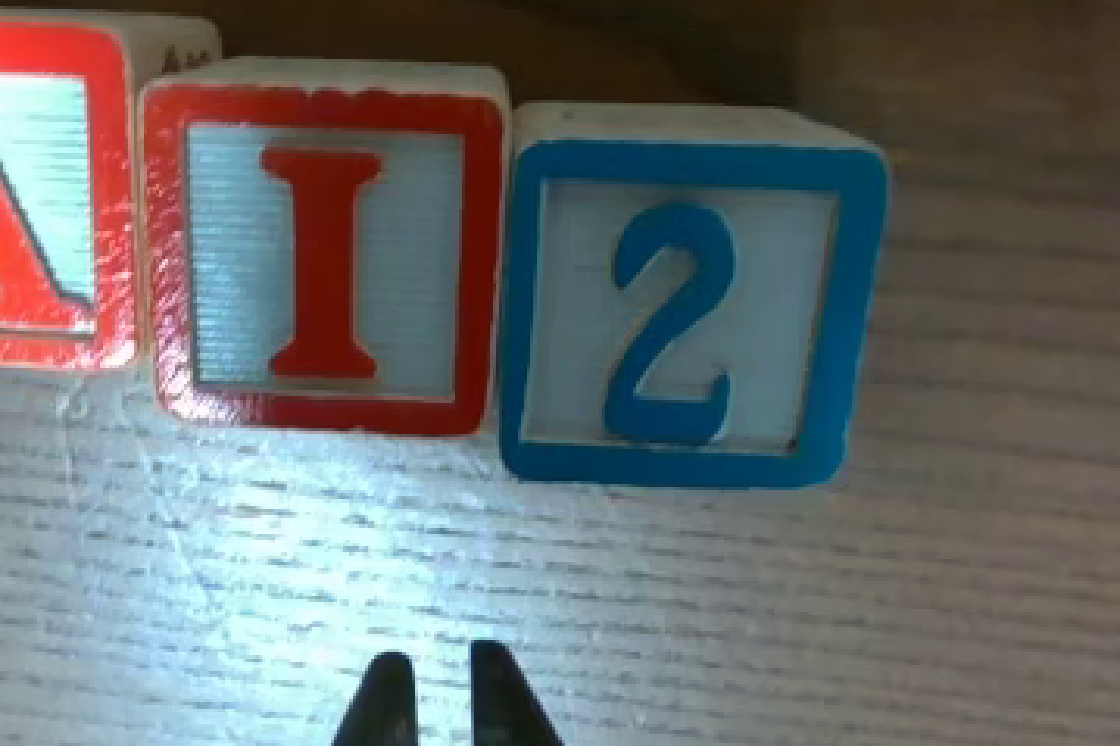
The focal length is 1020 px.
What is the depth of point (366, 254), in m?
0.083
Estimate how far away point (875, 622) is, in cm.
12.5
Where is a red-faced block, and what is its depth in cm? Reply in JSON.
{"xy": [322, 163], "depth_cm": 8.1}
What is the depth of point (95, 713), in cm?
13.9
